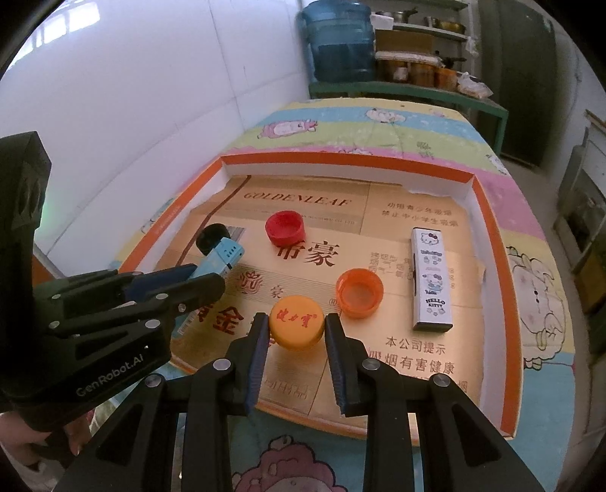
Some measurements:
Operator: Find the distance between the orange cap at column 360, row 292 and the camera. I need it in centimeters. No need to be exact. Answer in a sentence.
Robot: In this image, the depth of the orange cap at column 360, row 292 is roughly 14 cm.
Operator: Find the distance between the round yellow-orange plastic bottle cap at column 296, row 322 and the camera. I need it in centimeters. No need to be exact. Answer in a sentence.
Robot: In this image, the depth of the round yellow-orange plastic bottle cap at column 296, row 322 is roughly 12 cm.
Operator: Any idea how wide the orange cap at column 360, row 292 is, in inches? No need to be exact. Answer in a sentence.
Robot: The real-world width of the orange cap at column 360, row 292 is close to 1 in.
